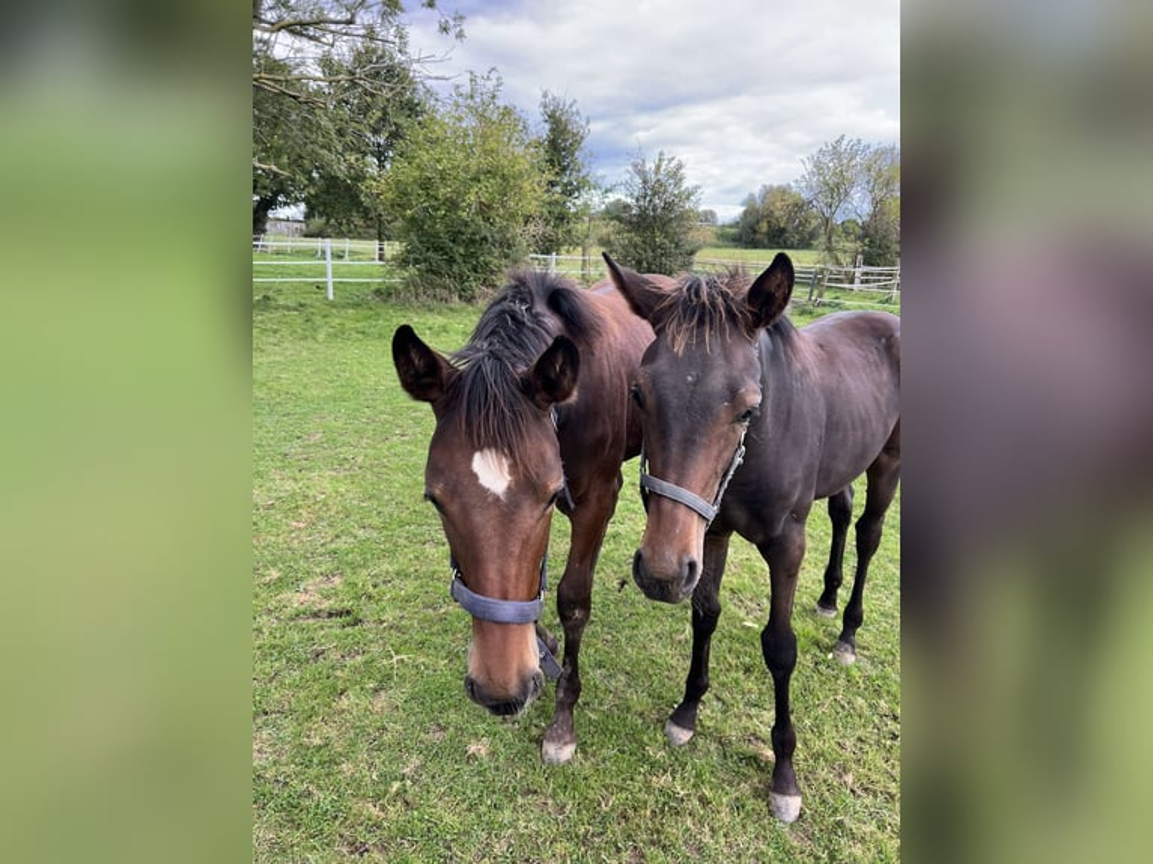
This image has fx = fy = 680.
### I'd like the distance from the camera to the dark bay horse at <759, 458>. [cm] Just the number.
163.8

